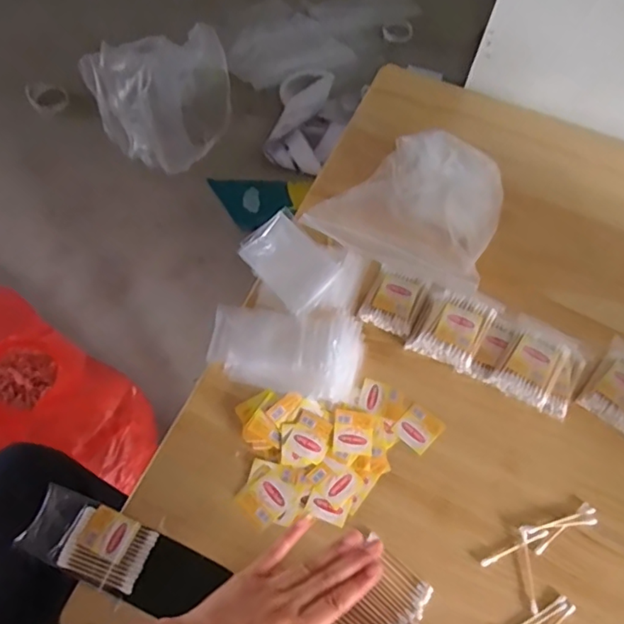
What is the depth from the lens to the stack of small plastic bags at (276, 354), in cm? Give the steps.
Opposite edges: (213, 334), (362, 362)
Real span across the line of sight ≈ 15.4 cm
Span in the image = √((362 − 213)² + (362 − 334)²) = 152 px
Focal length ≈ 560 px
Depth = focal length × real span / span in the image = 560 × 15.4 / 152 = 56.7 cm
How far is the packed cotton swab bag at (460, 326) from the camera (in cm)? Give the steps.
Opposite edges: (476, 293), (439, 362)
Real span across the line of sight ≈ 8.1 cm
Span in the image = √((476 − 439)² + (362 − 293)²) = 78 px
Depth = focal length × real span / span in the image = 560 × 8.1 / 78 = 58.2 cm
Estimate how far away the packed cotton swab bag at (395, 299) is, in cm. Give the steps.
Opposite edges: (409, 277), (385, 332)
Real span across the line of sight ≈ 6.4 cm
Span in the image = √((409 − 385)² + (332 − 277)²) = 60 px
Depth = focal length × real span / span in the image = 560 × 6.4 / 60 = 59.7 cm
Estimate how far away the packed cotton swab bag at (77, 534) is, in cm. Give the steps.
Opposite edges: (35, 514), (143, 567)
Real span across the line of sight ≈ 10.7 cm
Span in the image = √((143 − 35)² + (567 − 514)²) = 120 px
Depth = focal length × real span / span in the image = 560 × 10.7 / 120 = 49.9 cm
